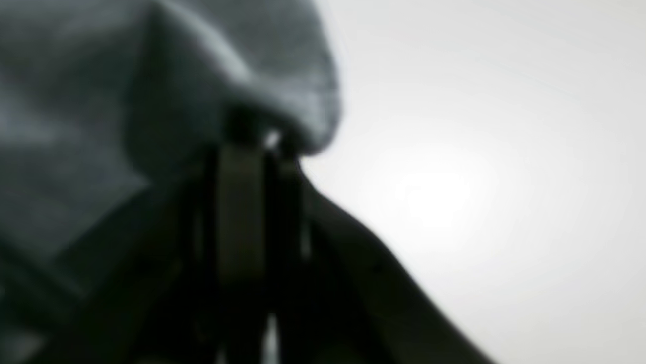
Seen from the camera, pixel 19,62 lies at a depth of 0.132 m.
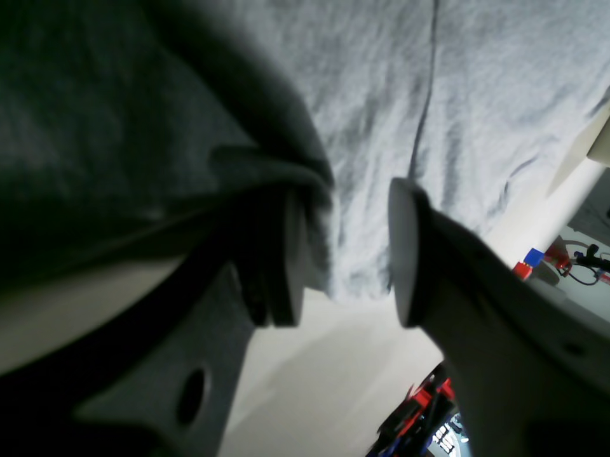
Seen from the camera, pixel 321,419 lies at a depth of 0.281 m.
